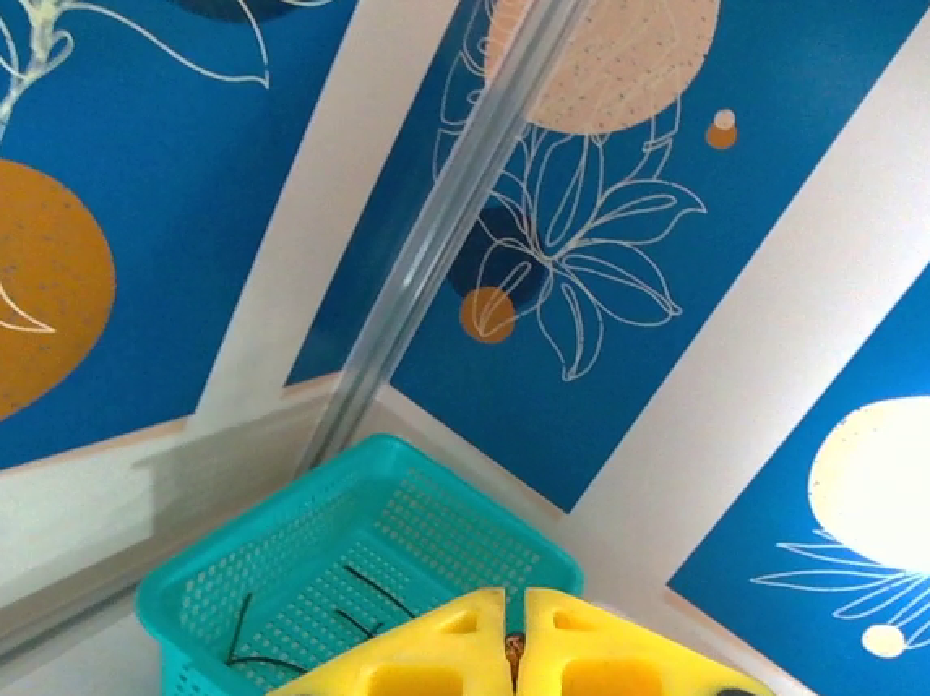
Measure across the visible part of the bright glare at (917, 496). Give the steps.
True span ~ 16.1 cm
Opposite edges: (917, 398), (917, 570)
Span in the image = 570 - 398 = 172 px
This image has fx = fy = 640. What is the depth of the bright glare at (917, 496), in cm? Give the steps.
Depth = focal length * true span / span in the image = 640 * 16.1 / 172 = 59.9 cm
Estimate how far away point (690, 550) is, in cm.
65.1
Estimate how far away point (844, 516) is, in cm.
59.5
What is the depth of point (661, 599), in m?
0.670
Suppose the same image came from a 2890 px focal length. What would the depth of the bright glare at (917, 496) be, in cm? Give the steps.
Depth = focal length * true span / span in the image = 2890 * 16.1 / 172 = 270.5 cm
